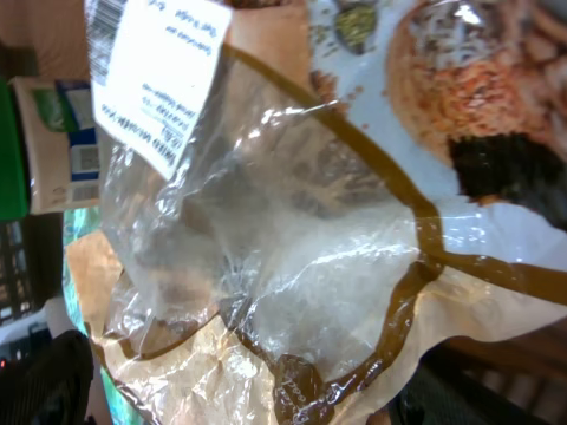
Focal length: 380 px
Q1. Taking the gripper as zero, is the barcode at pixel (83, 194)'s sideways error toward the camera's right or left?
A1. left

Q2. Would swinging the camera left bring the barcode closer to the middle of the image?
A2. yes

